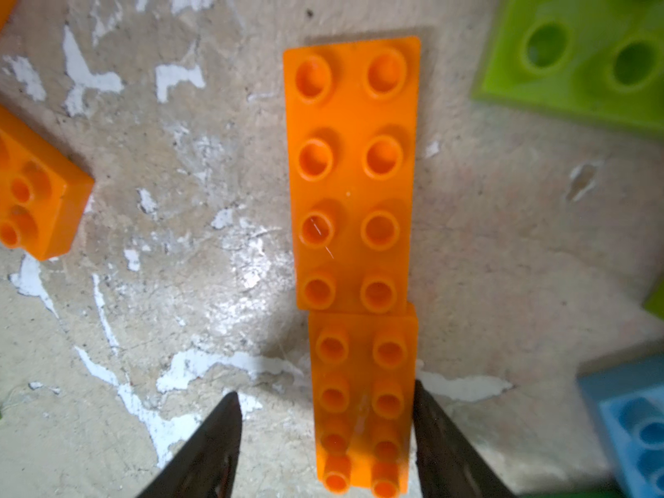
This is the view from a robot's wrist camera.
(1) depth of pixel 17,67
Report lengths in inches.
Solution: Its depth is about 3.4 inches.
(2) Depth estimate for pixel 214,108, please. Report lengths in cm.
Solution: It's about 8.1 centimeters away.
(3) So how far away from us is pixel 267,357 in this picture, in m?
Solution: Around 0.102 meters.
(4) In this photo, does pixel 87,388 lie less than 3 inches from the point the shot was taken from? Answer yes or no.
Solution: No
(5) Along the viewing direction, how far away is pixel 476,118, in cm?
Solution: About 7.3 centimeters from the camera.
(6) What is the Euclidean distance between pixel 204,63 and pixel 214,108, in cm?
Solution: Just about 1.1 centimeters.
